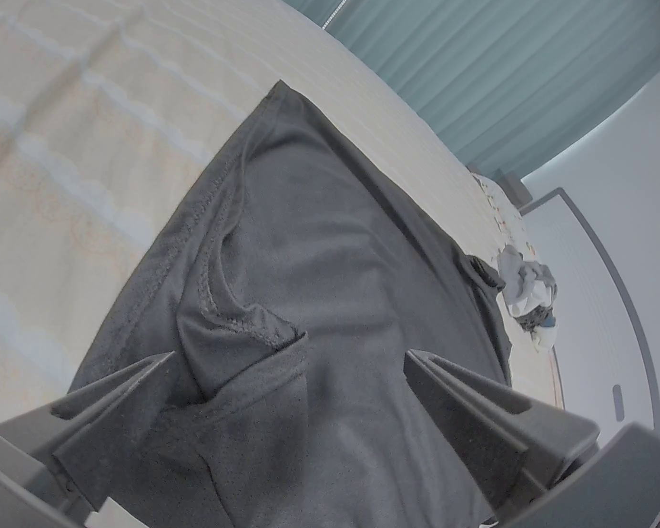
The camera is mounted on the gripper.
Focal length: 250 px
Q: Relative to the camera, is the spot at <406, 318> nearer than the spot at <395, 123>?
A: yes
Q: Next, the distance between the spot at <205, 146> and the spot at <354, 270>. In centimeters, please. A rough figure will do.
A: 15
Q: I'd like the distance from the camera to the spot at <205, 146>. In centimeters, please. A rough figure will do.
A: 15
Q: what depth is the spot at <99, 64> at
In centimeters, please. A rough figure will do.
A: 10
Q: For the spot at <114, 288> and the spot at <354, 270>, which is farther from the camera?
A: spot at <354, 270>
Q: Work out how far the spot at <114, 288> is from the spot at <406, 318>. In centimeters, please. A rough figure will do.
A: 22
